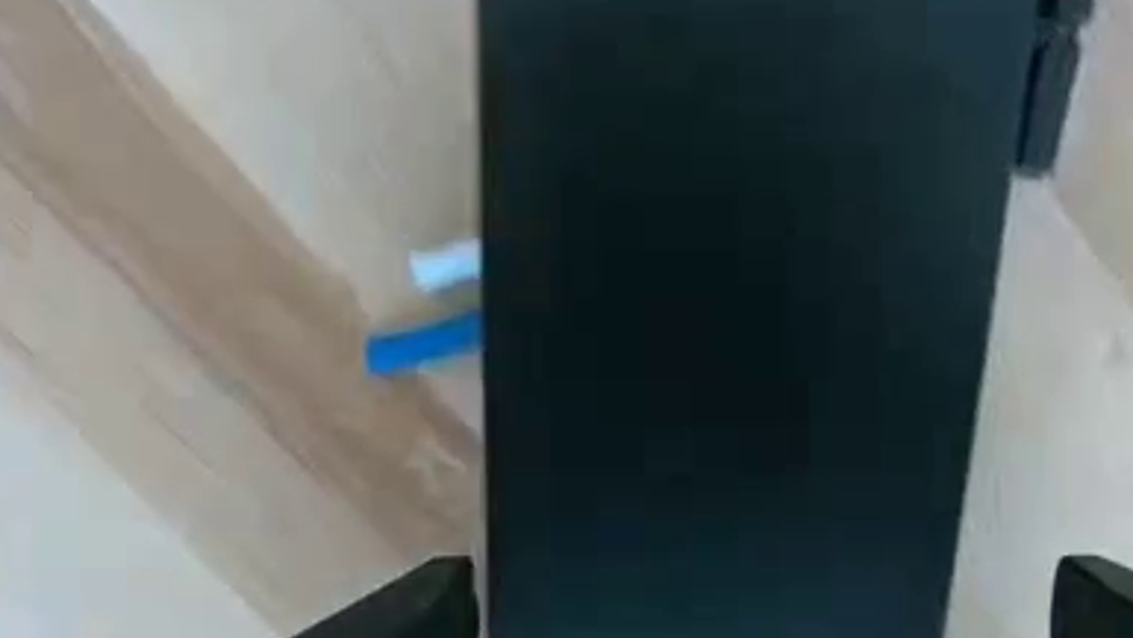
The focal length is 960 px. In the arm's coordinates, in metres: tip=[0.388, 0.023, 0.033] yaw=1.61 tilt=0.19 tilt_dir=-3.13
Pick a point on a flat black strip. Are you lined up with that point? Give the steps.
Flat black strip: at (737, 439)
Going straight down, the gripper lands at: (760, 533)
Offset right in the image ≈ -0.003 m
Offset up in the image ≈ 0.014 m
Image right, in the arm's axes = (cos(yaw), sin(yaw)) = (cos(1.61), sin(1.61)) = (-0.039, 0.999)
Image up, in the arm's axes = (-sin(yaw), cos(yaw)) = (-0.999, -0.039)
Move = offset right * image right + offset up * image up = -0.003 * (-0.039, 0.999) + 0.014 * (-0.999, -0.039) = (-0.014, -0.004) m
Goal = tip + move = (0.388, 0.023) + (-0.014, -0.004) = (0.374, 0.019) m
Distance to move = sqrt((-0.014)^2 + (-0.004)^2) = 0.015 m
Lined up (within 0.02 m)? 0.015 < 0.02, so yes
